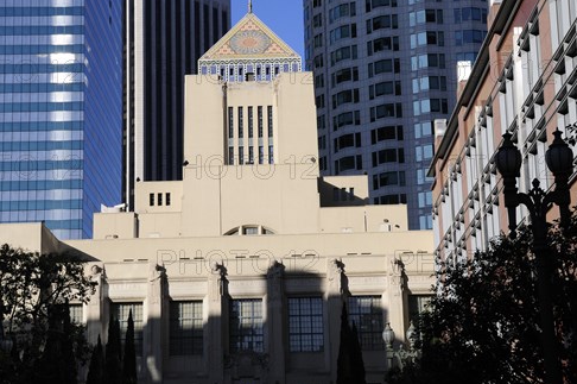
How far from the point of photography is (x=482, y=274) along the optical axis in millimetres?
33685

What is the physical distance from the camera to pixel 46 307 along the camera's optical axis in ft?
206

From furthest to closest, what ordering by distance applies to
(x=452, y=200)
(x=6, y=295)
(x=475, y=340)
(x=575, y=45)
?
(x=452, y=200)
(x=6, y=295)
(x=575, y=45)
(x=475, y=340)

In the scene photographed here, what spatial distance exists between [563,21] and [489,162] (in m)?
14.4

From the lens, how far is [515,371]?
3054 centimetres

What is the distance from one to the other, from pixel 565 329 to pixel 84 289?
131 ft

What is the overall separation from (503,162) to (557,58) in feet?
84.4

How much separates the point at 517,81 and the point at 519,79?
24 centimetres

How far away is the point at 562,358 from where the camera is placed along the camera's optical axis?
90.4 feet

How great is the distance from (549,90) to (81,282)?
29.2 metres

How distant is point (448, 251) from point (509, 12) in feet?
88.5

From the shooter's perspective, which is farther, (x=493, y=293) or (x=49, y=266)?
(x=49, y=266)

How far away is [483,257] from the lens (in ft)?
113

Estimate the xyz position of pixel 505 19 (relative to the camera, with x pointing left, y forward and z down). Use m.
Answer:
(-9.87, 55.08, -7.84)

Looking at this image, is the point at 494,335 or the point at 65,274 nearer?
the point at 494,335

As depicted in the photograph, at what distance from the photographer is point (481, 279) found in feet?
111

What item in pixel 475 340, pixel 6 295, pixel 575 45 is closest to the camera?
pixel 475 340

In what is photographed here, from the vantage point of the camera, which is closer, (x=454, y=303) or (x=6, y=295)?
(x=454, y=303)

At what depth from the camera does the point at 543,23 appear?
4729 centimetres

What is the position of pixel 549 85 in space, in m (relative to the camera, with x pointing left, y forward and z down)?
(-9.94, 46.09, -4.07)

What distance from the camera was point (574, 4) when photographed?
42.6 metres

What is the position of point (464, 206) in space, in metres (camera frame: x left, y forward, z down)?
(-9.89, 67.69, 0.80)

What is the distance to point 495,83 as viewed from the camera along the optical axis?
57.4m
